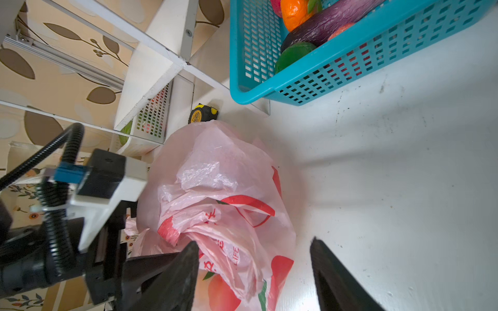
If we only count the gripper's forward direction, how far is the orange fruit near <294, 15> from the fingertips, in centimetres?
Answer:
24.2 centimetres
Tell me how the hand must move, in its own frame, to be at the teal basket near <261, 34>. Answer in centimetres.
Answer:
1.3 centimetres right, 11.8 centimetres up and 26.0 centimetres forward
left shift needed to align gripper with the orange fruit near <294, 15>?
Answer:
No
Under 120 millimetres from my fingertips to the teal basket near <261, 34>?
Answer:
No
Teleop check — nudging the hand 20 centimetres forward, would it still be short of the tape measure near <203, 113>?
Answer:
Yes
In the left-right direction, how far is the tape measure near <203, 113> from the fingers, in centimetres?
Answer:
11.4 centimetres left
